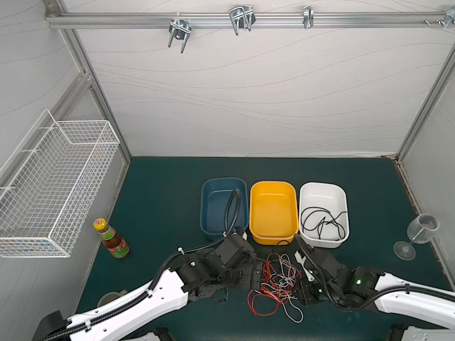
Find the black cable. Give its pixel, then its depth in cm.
(334, 222), 103.3 cm
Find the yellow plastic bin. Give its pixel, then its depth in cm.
(273, 213), 103.4 cm
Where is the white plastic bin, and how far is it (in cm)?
(324, 222), 100.9 cm
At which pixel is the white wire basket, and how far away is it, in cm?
(34, 205), 68.5 cm
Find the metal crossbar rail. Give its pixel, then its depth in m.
(170, 20), 0.787 m
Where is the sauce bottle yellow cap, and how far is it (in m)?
(118, 247), 0.885 m
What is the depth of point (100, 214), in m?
1.056
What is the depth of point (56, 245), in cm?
56.1
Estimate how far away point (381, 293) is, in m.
0.540
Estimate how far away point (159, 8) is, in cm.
81.2
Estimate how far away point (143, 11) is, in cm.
82.3
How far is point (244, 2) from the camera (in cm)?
80.7
